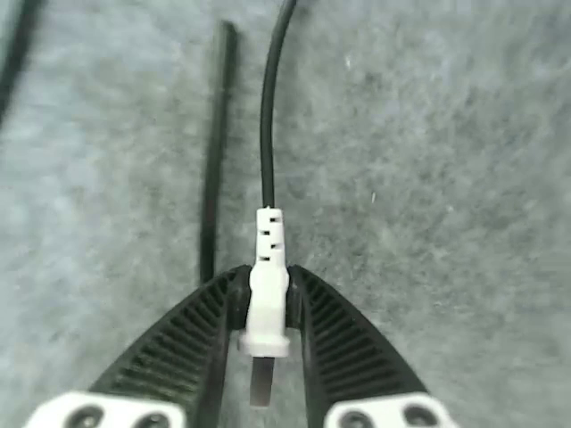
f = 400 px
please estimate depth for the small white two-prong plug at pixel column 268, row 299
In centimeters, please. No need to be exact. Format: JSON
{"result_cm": 12}
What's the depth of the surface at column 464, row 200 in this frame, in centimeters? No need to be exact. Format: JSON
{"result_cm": 13}
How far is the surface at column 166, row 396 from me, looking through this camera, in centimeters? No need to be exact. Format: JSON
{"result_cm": 8}
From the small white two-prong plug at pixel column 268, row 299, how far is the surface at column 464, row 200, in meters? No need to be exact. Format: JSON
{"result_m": 0.07}
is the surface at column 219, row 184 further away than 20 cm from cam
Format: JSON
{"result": false}
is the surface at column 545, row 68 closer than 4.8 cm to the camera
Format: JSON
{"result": false}
